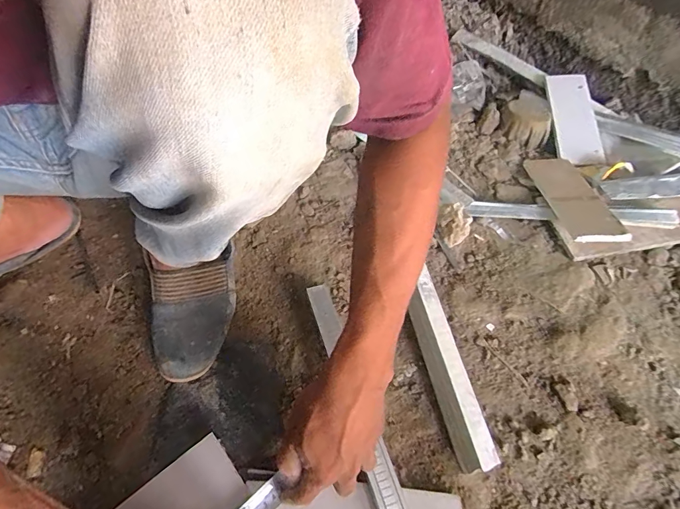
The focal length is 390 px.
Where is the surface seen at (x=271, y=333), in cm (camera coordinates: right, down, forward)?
(-9.0, 10.1, 50.0)

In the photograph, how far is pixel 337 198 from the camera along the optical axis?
0.63 meters

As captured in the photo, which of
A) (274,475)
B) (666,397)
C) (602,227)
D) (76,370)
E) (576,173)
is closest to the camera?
(274,475)

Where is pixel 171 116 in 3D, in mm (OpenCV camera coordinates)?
(-60, -49, 131)

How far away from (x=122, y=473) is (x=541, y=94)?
943mm

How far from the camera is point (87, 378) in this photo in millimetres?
444

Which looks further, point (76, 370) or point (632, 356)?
point (632, 356)

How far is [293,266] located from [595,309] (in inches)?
16.70

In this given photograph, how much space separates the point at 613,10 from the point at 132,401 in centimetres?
103.9

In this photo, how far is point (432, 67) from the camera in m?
0.27

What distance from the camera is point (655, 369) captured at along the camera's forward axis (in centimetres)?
56.9

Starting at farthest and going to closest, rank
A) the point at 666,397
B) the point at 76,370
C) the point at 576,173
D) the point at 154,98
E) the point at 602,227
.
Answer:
the point at 576,173
the point at 602,227
the point at 666,397
the point at 76,370
the point at 154,98

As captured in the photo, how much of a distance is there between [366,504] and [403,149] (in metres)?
0.34

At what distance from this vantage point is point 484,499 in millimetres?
444

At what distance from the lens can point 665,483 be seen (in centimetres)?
49.3

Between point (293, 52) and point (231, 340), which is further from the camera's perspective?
point (231, 340)

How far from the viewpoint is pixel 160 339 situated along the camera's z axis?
1.484 feet

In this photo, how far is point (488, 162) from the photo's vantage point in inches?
28.69

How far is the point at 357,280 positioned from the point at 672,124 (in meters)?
0.87

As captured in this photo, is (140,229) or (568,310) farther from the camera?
(568,310)

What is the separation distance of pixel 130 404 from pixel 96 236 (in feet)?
0.81

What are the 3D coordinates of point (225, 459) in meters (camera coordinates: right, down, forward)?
(-0.119, 0.209, 0.402)

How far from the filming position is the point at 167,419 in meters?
0.43
